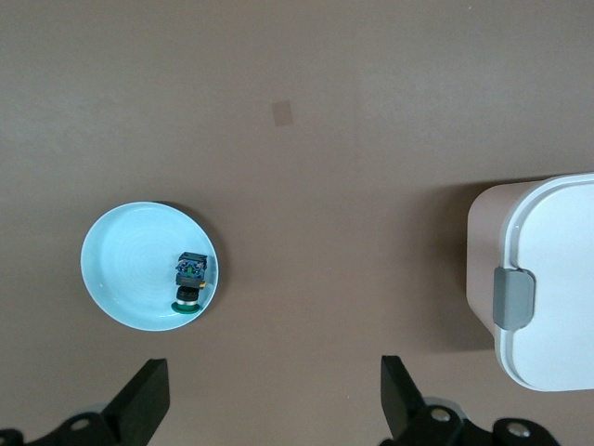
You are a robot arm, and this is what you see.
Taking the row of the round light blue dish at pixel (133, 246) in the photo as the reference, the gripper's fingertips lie below it.
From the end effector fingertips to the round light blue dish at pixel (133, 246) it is 399 mm.
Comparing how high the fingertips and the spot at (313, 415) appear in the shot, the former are higher.
